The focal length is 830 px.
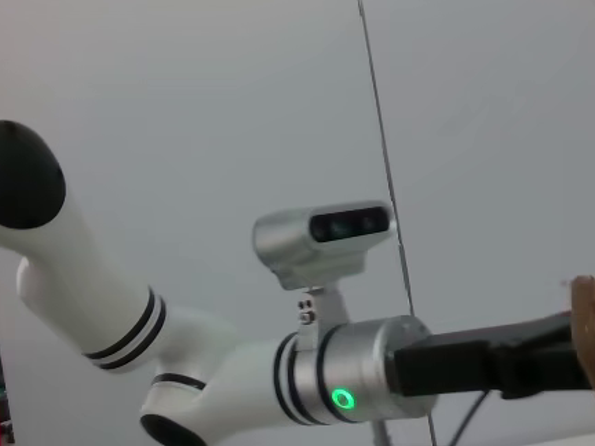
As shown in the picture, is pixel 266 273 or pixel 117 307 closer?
pixel 117 307

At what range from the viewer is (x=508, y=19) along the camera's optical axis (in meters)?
0.808

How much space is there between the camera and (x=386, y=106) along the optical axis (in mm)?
809

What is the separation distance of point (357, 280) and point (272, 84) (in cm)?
20.8

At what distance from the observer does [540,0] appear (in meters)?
0.808

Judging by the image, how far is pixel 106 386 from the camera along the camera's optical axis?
827 millimetres

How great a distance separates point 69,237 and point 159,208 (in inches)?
12.85

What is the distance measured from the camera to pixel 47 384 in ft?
2.713

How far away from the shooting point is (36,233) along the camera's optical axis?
0.461 metres

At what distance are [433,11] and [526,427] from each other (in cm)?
41.7

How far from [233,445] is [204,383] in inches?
12.07

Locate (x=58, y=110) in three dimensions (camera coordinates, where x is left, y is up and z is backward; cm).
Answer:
(22.7, 10.7, -80.6)

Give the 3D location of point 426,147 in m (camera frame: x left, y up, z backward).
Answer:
(-0.126, 0.074, -0.810)

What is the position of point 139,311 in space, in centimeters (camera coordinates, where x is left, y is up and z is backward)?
(9.8, -5.5, -52.8)

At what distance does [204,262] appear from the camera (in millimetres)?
810

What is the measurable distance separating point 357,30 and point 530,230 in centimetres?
25.9

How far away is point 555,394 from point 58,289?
522 mm

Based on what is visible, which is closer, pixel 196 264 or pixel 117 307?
pixel 117 307

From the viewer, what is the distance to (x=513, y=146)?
810 mm

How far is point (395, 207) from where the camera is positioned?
812mm
